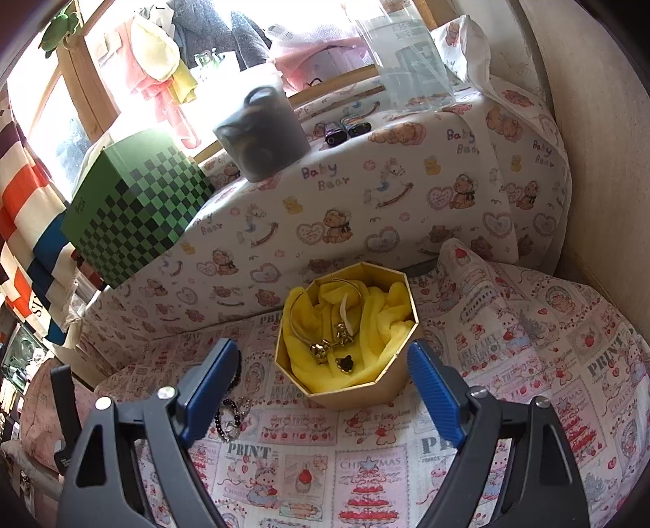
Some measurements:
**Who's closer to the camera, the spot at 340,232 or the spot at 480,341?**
spot at 480,341

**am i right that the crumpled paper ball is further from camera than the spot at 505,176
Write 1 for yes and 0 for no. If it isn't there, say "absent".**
absent

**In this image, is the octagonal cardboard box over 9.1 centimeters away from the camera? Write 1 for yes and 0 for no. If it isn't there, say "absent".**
1

